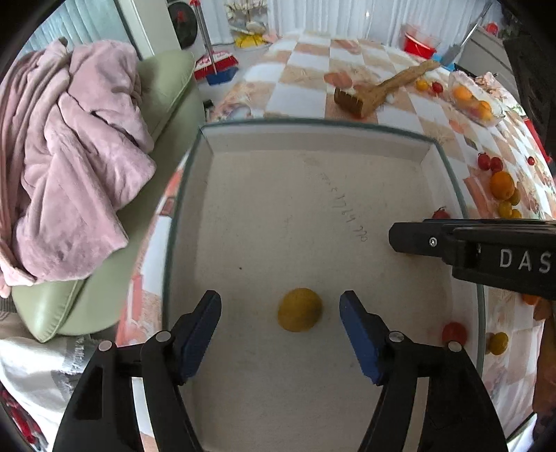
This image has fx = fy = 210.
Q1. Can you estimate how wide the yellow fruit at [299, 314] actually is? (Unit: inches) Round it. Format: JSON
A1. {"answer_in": 1}

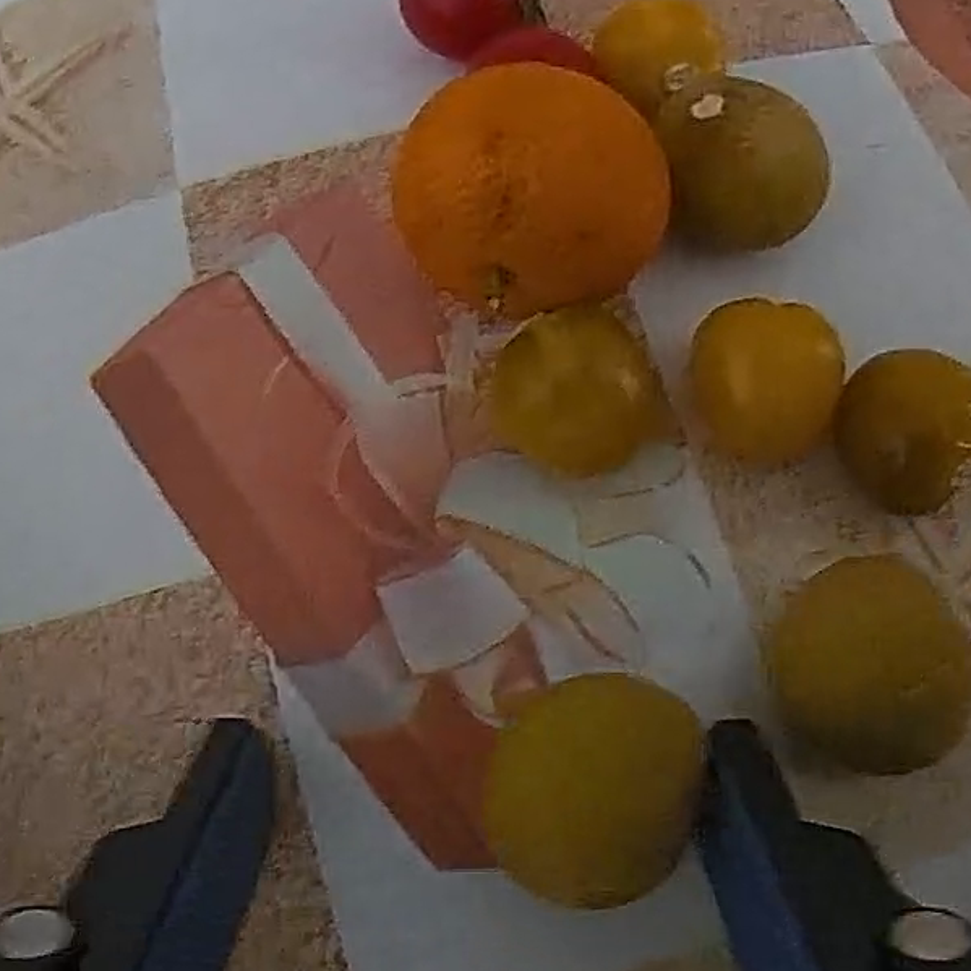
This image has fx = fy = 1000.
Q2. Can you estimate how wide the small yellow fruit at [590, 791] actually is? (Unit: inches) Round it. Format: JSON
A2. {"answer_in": 1}

